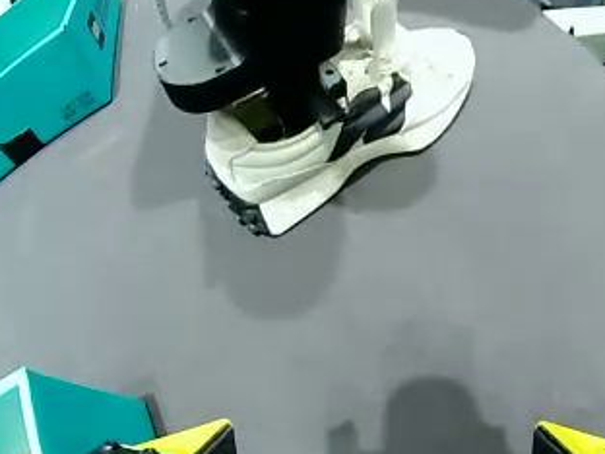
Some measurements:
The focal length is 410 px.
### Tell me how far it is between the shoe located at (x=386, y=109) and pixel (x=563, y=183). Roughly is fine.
0.18 meters

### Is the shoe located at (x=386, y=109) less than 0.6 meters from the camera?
Yes

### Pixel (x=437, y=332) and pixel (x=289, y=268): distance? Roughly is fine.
0.13 meters

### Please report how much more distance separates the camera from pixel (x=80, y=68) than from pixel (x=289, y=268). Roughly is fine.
0.11 meters

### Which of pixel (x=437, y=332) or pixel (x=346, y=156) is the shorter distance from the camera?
Pixel (x=437, y=332)

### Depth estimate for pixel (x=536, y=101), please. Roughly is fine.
0.38 meters

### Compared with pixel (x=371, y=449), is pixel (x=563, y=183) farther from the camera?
Yes

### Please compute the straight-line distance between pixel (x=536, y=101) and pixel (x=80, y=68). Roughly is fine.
0.55 meters

